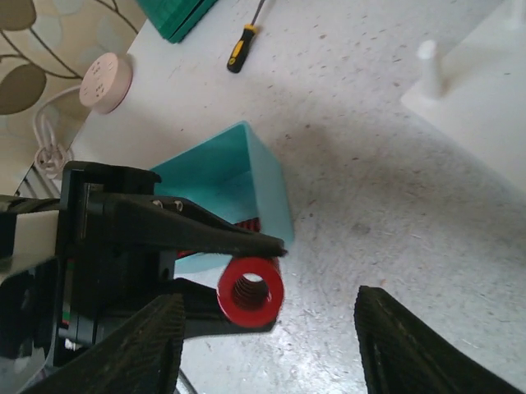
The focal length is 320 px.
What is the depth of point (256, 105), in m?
0.372
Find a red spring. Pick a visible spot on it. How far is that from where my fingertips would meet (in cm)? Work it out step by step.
Where the fingertips would meet: pixel (263, 305), depth ≈ 9.6 cm
Red spring: pixel (249, 303), depth ≈ 15.0 cm
Forward = object depth - fingertip depth = 15.0 - 9.6 = 5.4 cm
Right of the fingertips ≈ -0.6 cm
Down from the fingertips ≈ 1.8 cm
Straight-line distance = √(forward² + right² + down²) = √(5.4² + (-0.6)² + 1.8²) = 5.7 cm
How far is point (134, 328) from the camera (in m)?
0.068
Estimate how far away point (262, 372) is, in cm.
27.6
